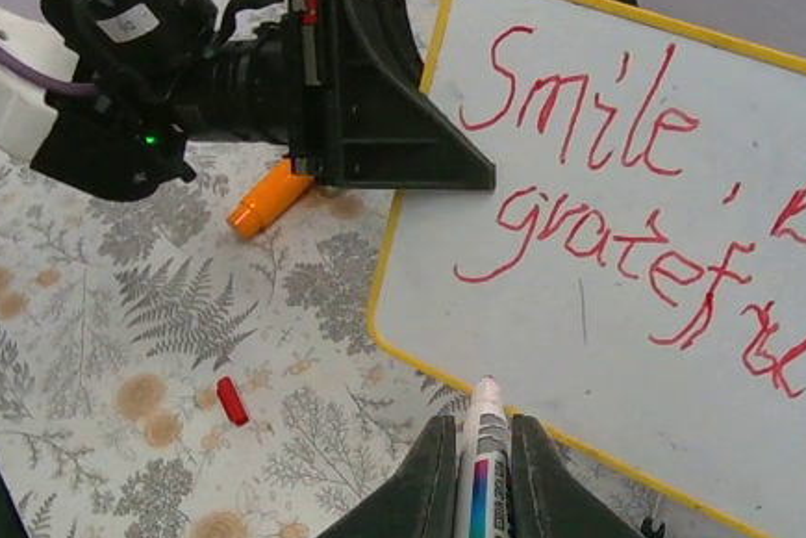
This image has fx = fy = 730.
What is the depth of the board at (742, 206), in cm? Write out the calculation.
Actual span ≈ 20.7 cm
Endpoints: (657, 487), (789, 56)
Span in the image = √((789 − 657)² + (487 − 56)²) = 451 px
Depth = focal length × actual span ÷ span in the image = 730 × 20.7 ÷ 451 = 33.5 cm
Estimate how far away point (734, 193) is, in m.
0.323
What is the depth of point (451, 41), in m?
0.360
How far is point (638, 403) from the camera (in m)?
0.359
